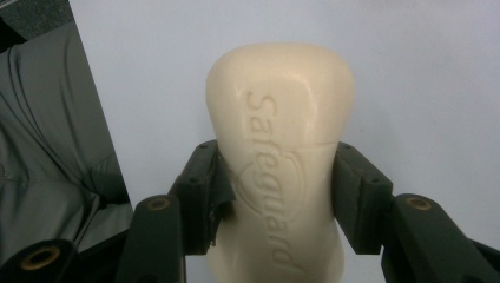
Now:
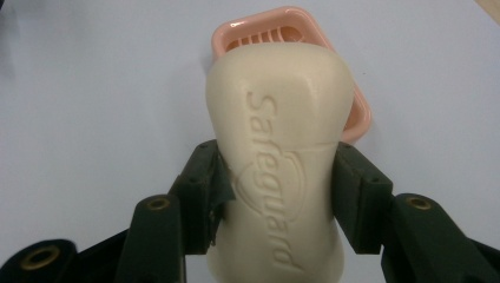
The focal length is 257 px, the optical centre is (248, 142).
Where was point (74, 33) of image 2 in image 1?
out of view
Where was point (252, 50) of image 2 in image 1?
moved
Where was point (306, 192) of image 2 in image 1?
moved
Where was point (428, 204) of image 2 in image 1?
on the gripper
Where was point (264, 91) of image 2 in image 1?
moved
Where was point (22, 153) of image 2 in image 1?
out of view
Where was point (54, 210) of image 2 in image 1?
[194, 21]
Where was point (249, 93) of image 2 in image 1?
moved
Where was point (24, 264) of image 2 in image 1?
on the gripper
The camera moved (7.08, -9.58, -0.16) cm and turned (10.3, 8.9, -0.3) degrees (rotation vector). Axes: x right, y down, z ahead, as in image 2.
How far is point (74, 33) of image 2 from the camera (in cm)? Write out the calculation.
In image 1: out of view, so can't triangulate
Depth by eye: about 22.3 cm
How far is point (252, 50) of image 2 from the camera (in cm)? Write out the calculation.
In image 1: it moved, so can't triangulate
Depth by eye: about 8.4 cm
